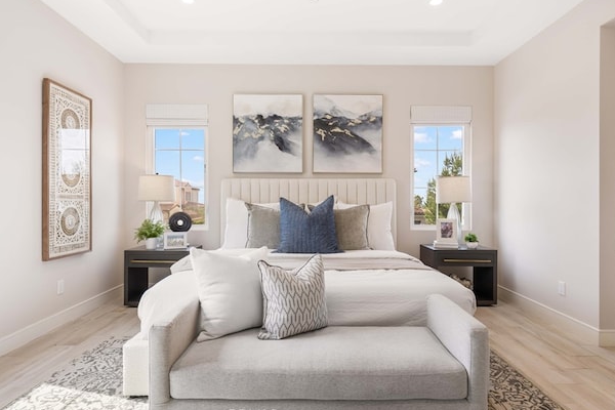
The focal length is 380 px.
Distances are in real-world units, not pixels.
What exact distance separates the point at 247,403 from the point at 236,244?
219 centimetres

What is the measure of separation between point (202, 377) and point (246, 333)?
1.22 ft

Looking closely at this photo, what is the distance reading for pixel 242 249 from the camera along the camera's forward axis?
3310 mm

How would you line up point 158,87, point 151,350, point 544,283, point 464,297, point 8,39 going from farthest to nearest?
point 158,87 → point 544,283 → point 8,39 → point 464,297 → point 151,350

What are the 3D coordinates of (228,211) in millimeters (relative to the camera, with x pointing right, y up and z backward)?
(-834, -70, -3982)

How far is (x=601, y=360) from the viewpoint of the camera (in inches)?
103

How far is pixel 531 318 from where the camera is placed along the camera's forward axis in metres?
3.58

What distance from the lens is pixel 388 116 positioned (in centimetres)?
444

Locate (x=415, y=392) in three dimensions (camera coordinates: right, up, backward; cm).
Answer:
(45, -78, -157)

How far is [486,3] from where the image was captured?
3324 millimetres

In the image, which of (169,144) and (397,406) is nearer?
(397,406)

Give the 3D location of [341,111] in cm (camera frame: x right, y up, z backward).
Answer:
(40, 109, -440)

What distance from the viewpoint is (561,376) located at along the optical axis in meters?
2.37

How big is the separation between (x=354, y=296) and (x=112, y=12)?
3.16 metres

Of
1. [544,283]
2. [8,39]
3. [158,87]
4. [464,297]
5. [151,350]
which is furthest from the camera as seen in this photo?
[158,87]

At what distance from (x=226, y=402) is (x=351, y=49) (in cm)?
355

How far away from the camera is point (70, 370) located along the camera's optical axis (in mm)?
2436

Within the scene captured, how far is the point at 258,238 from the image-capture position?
11.5 feet

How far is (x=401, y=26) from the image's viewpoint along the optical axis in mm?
3798

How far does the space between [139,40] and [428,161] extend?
11.2 feet

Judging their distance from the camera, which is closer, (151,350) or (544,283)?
(151,350)

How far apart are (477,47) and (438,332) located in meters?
3.27

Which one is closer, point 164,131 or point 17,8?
point 17,8
